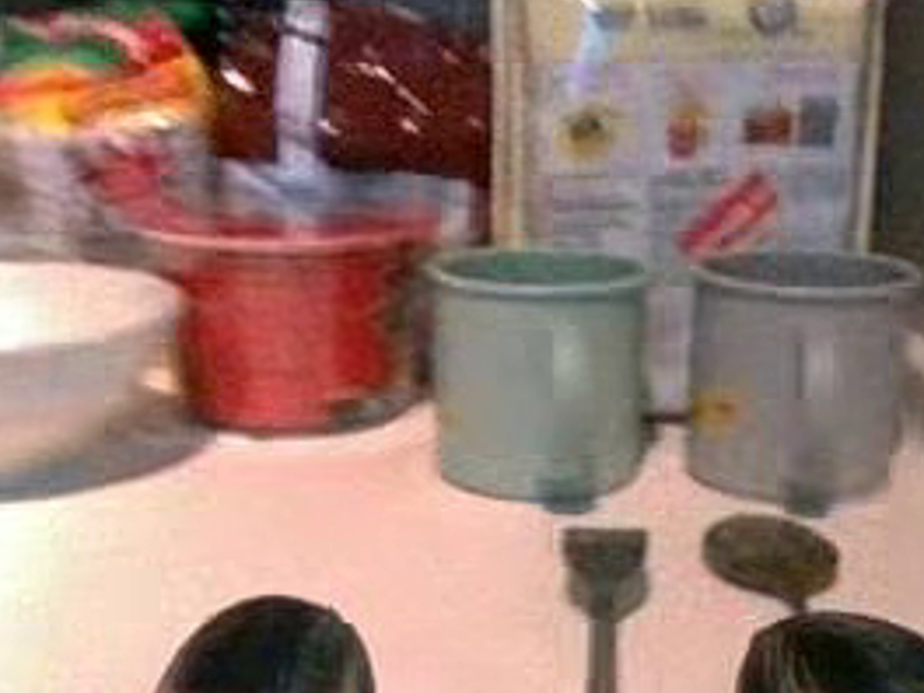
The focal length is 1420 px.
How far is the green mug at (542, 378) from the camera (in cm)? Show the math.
Real span ≈ 7.4 cm
Opposite edges: (435, 378), (642, 378)
Span in pixels = 642 - 435 = 207 px
Depth = focal length · real span / span in pixels = 1420 · 7.4 / 207 = 50.8 cm
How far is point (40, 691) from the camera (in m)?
0.366
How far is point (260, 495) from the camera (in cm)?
50.8
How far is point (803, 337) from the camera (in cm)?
47.7
